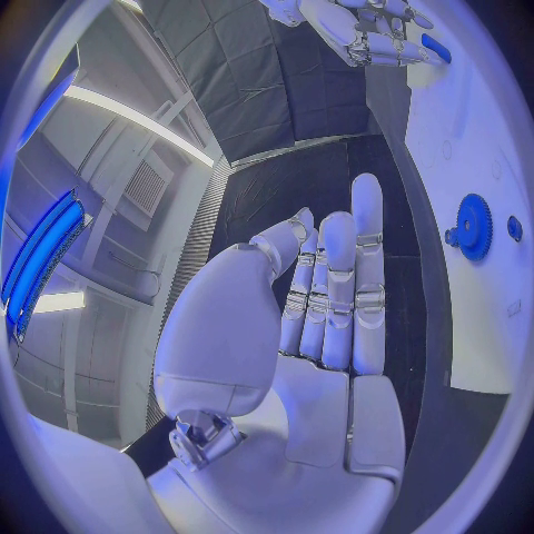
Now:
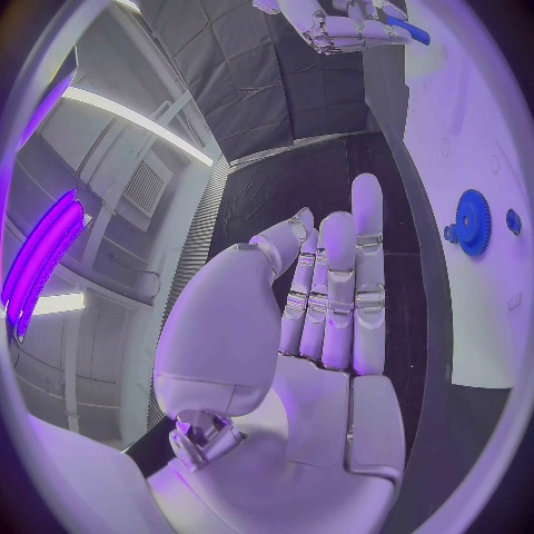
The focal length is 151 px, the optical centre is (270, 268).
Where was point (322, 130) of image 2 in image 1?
[323, 132]
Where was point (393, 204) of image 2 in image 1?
[393, 206]
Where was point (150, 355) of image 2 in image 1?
[150, 354]
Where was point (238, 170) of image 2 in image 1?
[239, 171]
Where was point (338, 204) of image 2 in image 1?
[339, 205]
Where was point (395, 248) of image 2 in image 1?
[395, 251]
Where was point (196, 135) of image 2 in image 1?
[197, 135]
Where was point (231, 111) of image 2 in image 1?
[233, 112]
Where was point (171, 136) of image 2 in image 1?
[173, 136]
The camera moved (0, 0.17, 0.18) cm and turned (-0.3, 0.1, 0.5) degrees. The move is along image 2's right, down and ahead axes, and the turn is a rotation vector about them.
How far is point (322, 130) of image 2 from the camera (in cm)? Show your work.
In image 1: (323, 132)
Lens distortion: too large to triangulate
Depth ≈ 113.5 cm
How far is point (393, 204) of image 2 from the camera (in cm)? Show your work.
In image 1: (393, 206)
Lens distortion: too large to triangulate
Depth ≈ 75.1 cm
